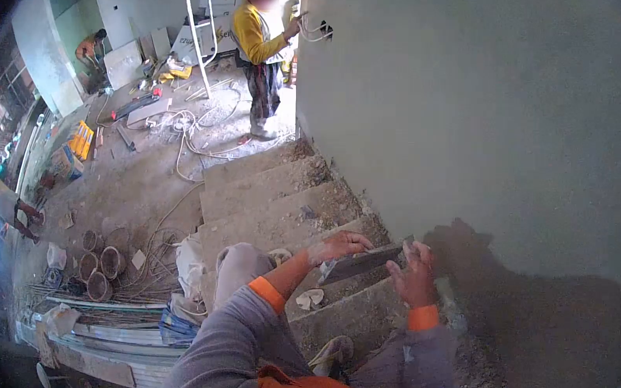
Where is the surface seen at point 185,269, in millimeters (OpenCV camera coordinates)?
(-769, 451, 1268)

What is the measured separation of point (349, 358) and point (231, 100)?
2.393 m

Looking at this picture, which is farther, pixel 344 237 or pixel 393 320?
pixel 393 320

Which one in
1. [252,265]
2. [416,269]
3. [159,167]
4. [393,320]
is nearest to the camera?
[416,269]

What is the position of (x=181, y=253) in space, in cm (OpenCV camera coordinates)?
(-86.0, 38.6, 139.3)

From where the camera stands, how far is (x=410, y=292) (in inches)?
16.81

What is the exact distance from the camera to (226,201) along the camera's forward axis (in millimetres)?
1377

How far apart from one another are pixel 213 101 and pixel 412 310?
251.6 centimetres

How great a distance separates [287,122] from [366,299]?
1802mm

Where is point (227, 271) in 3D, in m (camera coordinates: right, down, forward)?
(-0.181, 0.164, 0.478)

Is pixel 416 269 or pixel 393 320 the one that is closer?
pixel 416 269

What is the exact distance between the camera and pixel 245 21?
966 millimetres

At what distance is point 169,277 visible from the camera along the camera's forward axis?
59.55 inches

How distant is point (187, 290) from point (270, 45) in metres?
1.498

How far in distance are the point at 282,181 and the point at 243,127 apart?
961 millimetres

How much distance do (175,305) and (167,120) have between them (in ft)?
5.771

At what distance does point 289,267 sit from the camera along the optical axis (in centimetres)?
45.7

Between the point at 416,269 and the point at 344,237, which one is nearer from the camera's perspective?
the point at 416,269

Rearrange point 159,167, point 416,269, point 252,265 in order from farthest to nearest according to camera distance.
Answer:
point 159,167 → point 252,265 → point 416,269

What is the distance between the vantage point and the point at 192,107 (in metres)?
2.197

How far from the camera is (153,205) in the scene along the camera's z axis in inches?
66.05

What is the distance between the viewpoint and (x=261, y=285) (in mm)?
414

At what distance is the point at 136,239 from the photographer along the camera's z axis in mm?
1583
